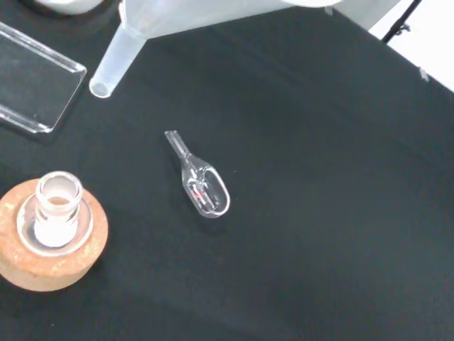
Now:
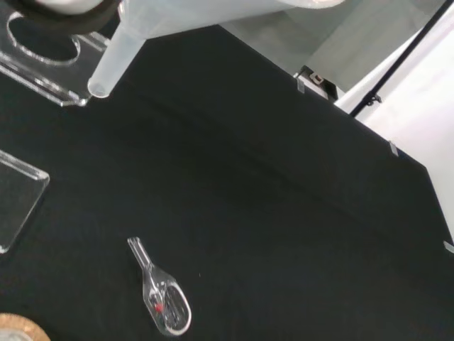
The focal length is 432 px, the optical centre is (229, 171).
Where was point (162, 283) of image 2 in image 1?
[201, 169]
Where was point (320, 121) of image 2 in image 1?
[348, 43]
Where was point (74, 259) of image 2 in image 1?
[115, 145]
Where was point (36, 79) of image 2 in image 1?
out of view
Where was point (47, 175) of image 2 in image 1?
[83, 68]
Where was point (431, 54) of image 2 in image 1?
out of view
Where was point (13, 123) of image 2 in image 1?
[47, 20]
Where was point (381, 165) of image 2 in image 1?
[411, 88]
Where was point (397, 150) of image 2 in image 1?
[427, 75]
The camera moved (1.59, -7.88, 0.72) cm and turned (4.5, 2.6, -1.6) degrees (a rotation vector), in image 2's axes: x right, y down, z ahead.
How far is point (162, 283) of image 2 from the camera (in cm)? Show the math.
Same point in image 1: (201, 169)
Lens distortion: small
Without the rotation = (201, 169) rotated by (-4.5, -2.6, 1.6) degrees = (181, 202)
Disparity in y = 202 - 283 = -81 px
Pixels from centre = 202 - 171 = 31 px
Depth = (focal length * move down - pixels from centre * move ahead) / disparity = (432 * (-7.88) - 31 * 0.72) / (-81) = (-3404.16 - 22.32) / (-81) = -3426.48 / (-81) = 42.3 cm
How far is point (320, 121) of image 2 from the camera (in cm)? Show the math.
Same point in image 1: (348, 43)
Lens distortion: small
Without the rotation = (348, 43) rotated by (-4.5, -2.6, 1.6) degrees = (328, 83)
Disparity in y = 83 - 121 = -38 px
Pixels from centre = 83 - 171 = -88 px
Depth = (focal length * move down - pixels from centre * move ahead) / disparity = (432 * (-7.88) - (-88) * 0.72) / (-38) = (-3404.16 - (-63.36)) / (-38) = -3340.8 / (-38) = 87.9 cm
